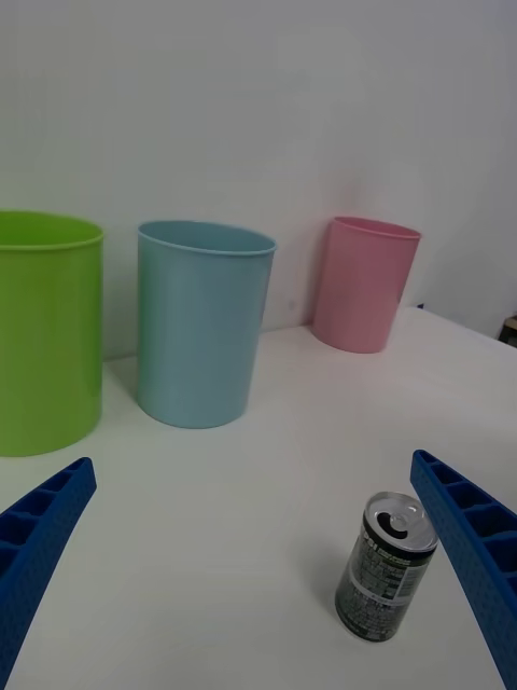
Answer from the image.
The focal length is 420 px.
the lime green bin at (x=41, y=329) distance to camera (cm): 38.8
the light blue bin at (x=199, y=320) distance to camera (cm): 45.7
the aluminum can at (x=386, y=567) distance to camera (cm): 28.3
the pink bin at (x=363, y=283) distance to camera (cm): 74.0
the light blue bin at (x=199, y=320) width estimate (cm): 14.5
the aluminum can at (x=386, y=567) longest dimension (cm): 11.2
